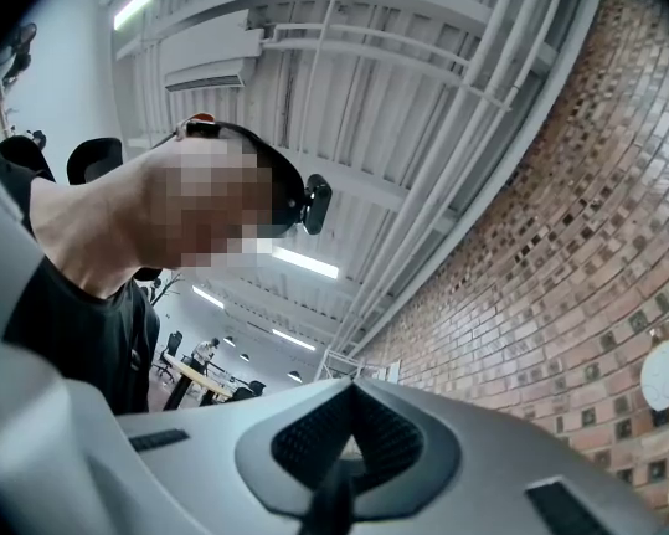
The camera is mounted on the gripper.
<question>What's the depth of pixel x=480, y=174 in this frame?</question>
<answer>The depth is 140.6 cm.</answer>
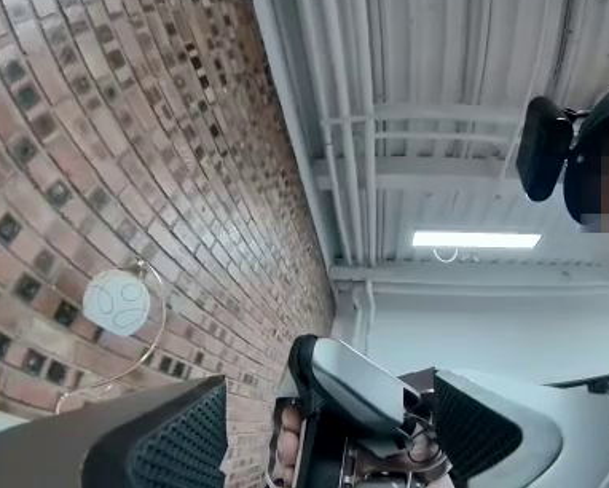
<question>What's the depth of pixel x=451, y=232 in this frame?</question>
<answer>The depth is 183.4 cm.</answer>
